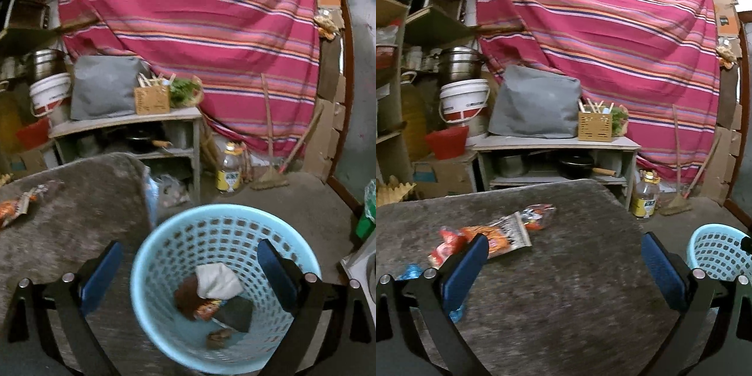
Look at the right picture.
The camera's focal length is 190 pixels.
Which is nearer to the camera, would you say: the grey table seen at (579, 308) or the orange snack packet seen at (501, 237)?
grey table
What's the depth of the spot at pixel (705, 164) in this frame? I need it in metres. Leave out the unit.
1.273
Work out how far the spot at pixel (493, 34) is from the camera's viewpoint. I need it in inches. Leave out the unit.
32.9
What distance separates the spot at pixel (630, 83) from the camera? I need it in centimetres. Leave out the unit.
100.7
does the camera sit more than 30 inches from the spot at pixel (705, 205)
yes
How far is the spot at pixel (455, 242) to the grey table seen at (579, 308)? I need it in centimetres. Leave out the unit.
20.6
